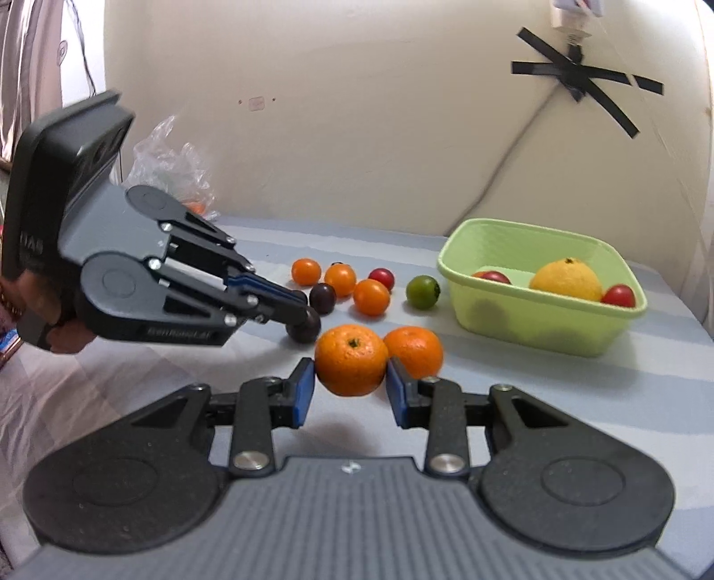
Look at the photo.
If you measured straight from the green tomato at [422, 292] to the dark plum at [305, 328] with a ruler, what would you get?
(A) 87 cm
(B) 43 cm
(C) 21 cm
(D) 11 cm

D

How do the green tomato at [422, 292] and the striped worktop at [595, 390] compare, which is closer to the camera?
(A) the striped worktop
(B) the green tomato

A

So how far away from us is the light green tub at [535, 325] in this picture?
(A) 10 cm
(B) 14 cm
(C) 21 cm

C

